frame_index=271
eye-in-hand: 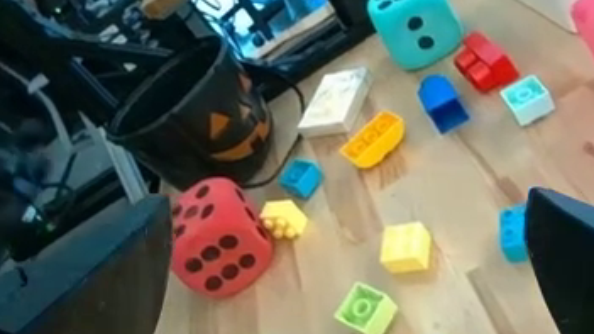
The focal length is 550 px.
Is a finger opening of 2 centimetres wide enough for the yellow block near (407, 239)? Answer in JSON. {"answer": false}
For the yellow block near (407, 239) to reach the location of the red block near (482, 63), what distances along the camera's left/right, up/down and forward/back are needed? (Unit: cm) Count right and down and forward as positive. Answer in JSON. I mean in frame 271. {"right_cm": 9.0, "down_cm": -14.8, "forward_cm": 9.8}
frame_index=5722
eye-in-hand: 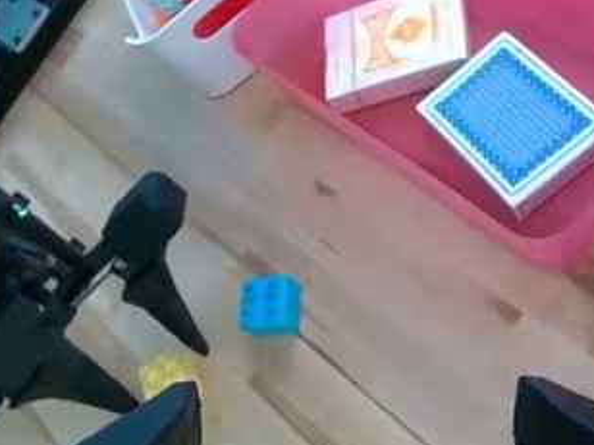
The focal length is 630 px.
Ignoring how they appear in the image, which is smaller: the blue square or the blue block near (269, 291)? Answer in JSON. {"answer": "blue block"}
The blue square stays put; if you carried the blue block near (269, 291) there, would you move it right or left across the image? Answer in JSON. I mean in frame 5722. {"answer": "right"}
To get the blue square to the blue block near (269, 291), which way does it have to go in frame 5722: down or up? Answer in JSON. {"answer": "down"}
